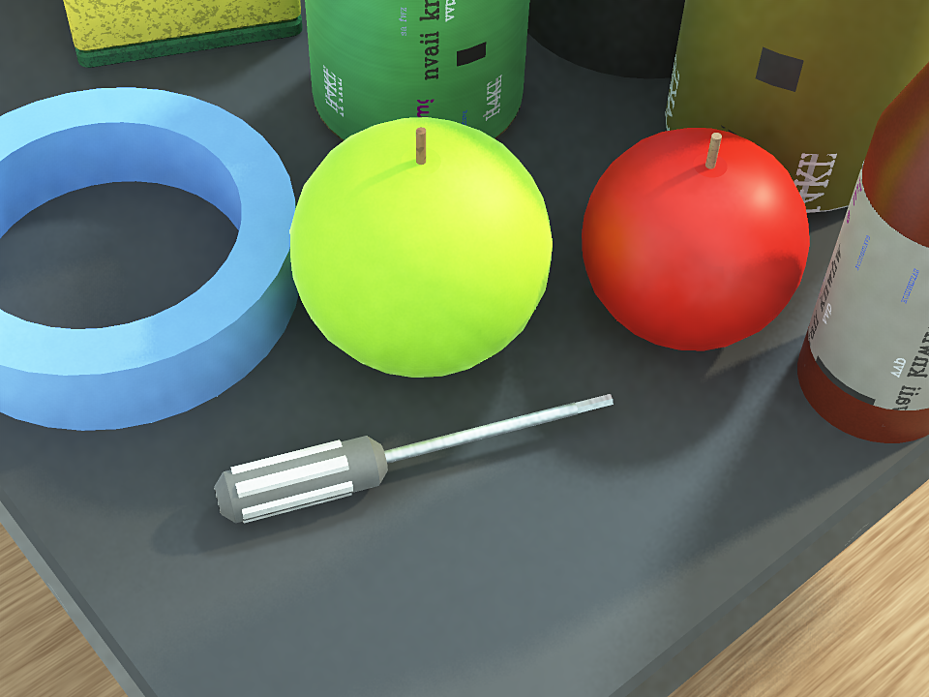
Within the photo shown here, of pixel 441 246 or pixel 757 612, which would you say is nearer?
pixel 441 246

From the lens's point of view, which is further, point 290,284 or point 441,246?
point 290,284

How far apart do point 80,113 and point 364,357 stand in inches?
4.75

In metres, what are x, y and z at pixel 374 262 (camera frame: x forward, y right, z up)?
(0.347, -0.022, 0.021)

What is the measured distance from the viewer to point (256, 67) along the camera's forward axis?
46.6 centimetres

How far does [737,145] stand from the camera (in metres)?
0.373

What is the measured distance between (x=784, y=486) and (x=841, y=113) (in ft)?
0.339

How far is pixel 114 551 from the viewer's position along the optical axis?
357mm

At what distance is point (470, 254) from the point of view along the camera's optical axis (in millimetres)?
348

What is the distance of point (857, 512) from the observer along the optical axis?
0.376 metres

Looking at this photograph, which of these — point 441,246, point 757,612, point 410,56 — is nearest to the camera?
point 441,246

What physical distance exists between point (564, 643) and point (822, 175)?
0.158 m

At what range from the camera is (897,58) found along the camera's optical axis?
0.381 metres

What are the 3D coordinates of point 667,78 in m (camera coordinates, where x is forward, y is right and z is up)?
(0.467, 0.065, 0.087)

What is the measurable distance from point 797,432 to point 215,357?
15.4 cm

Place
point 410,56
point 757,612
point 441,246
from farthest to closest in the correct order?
1. point 410,56
2. point 757,612
3. point 441,246

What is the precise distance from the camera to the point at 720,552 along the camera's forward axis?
0.360 m

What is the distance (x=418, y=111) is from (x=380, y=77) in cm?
1.6

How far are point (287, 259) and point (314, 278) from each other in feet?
0.104

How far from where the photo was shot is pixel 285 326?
1.314 ft

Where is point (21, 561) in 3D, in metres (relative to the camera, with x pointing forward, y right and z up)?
(1.035, -0.316, -0.152)

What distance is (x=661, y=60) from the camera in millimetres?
462

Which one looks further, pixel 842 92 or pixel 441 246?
pixel 842 92
